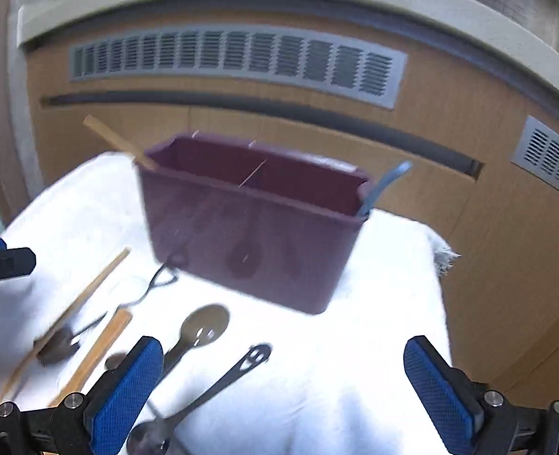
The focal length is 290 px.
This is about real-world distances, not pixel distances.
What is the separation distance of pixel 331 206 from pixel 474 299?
41.0 cm

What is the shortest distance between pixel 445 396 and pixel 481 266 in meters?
0.457

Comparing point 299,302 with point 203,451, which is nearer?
point 203,451

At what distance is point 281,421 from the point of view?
0.528 ft

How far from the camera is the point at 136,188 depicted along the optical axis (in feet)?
1.215

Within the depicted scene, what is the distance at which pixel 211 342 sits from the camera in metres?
0.205

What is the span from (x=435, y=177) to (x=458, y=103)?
11.3 centimetres

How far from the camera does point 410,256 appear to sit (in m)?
0.326

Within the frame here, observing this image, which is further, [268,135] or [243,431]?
[268,135]

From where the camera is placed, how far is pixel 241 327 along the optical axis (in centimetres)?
22.2

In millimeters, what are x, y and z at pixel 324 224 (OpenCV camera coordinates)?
(29, -2, 186)

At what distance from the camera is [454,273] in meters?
0.430

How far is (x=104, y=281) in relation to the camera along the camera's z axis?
0.769 feet

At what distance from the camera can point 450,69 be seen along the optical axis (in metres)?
0.276

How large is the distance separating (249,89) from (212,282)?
0.877 ft

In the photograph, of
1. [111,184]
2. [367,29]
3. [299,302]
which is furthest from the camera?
[111,184]

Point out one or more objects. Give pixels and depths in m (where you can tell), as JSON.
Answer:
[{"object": "maroon utensil caddy", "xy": [257, 226], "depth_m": 0.202}, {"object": "wooden stick", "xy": [117, 142]}, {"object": "grey-blue handle", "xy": [383, 184], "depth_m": 0.158}, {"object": "white cloth", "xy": [360, 357], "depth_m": 0.209}, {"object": "metal slotted spoon", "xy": [201, 327], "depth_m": 0.214}, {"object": "dark metal spoon", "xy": [192, 408], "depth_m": 0.158}]

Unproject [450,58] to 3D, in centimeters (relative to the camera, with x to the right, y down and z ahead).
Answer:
(21.2, -22.0, 26.9)
